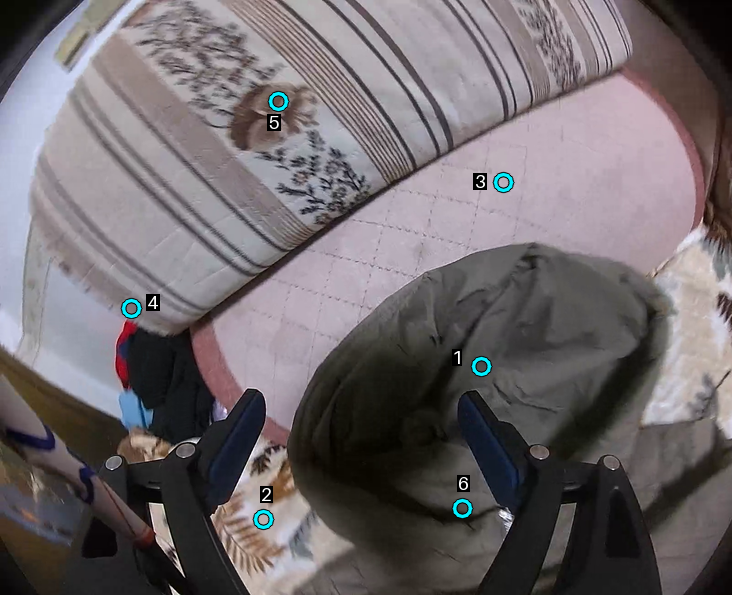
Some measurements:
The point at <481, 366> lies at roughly 180 mm from the camera.
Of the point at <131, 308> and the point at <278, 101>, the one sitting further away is the point at <131, 308>.
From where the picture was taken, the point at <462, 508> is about 176 mm away.
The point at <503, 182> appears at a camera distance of 189 mm.
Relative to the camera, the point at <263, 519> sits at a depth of 307 mm.
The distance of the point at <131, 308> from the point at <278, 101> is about 243 mm.
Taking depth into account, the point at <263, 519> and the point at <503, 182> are 488 mm apart.
